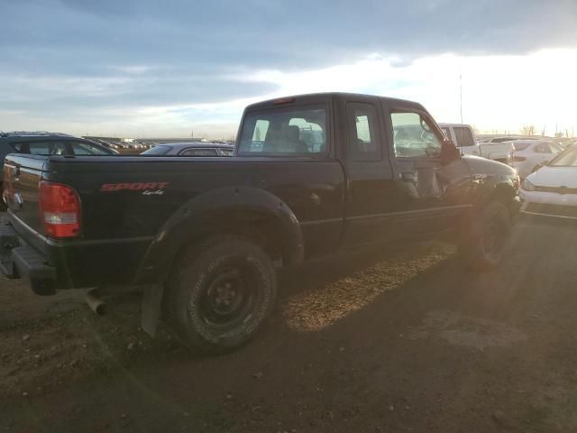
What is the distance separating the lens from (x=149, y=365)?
10.9 ft

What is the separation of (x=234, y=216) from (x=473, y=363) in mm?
2034

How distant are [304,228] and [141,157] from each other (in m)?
1.43

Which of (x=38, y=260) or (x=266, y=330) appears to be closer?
(x=38, y=260)

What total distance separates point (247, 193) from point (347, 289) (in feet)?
7.00

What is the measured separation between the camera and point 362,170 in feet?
13.6

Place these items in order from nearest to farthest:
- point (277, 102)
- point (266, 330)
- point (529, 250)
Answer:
point (266, 330) → point (277, 102) → point (529, 250)

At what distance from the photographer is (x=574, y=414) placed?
2654mm

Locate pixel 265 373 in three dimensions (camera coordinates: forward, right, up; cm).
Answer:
(320, -16, -110)

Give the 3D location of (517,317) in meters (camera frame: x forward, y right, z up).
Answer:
(4.10, 2.06, -0.91)

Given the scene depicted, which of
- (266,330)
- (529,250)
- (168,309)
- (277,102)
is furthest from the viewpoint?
(529,250)

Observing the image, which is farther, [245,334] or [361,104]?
[361,104]

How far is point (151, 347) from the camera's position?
3598 mm

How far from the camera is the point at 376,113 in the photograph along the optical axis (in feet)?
14.6

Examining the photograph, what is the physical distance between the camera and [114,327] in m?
3.95

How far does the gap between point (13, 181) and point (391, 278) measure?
3935mm

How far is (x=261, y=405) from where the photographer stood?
2.79 metres

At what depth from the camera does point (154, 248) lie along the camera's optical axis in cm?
300

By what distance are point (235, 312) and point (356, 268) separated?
254cm

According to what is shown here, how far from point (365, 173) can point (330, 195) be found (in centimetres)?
48

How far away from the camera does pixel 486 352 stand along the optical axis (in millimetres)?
3441

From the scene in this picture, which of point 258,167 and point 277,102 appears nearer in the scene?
point 258,167

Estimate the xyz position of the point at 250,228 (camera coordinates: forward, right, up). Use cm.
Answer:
(362, -31, -10)
